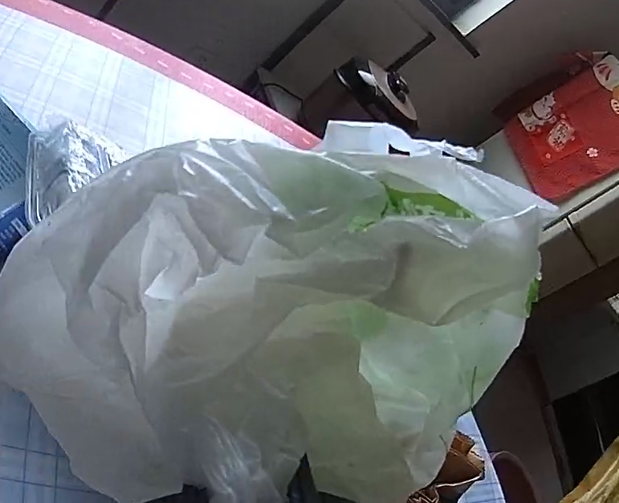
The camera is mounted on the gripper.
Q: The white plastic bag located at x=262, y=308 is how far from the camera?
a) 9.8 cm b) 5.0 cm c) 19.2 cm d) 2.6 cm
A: a) 9.8 cm
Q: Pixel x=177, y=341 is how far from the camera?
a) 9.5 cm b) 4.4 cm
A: a) 9.5 cm
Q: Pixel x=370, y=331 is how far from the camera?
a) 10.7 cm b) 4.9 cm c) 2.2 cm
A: a) 10.7 cm
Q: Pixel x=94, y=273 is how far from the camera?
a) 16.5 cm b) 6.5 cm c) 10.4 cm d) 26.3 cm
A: c) 10.4 cm
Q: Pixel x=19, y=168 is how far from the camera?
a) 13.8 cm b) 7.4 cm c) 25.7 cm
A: c) 25.7 cm
